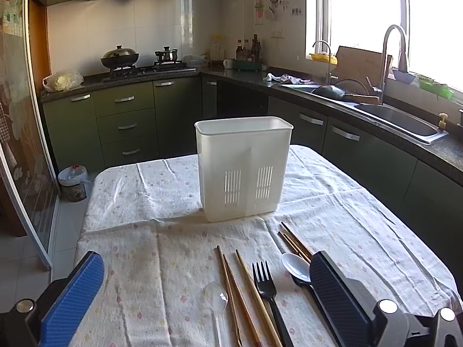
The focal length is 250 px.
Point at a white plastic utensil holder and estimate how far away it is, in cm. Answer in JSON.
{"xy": [244, 168], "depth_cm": 36.8}
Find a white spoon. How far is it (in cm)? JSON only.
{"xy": [296, 267], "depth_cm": 31.0}
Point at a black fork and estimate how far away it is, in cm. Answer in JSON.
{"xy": [275, 318], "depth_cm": 25.3}
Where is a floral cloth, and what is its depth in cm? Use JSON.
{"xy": [144, 228], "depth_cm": 40.2}
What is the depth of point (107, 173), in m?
0.574
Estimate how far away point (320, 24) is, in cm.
136.3
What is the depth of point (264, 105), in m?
1.229
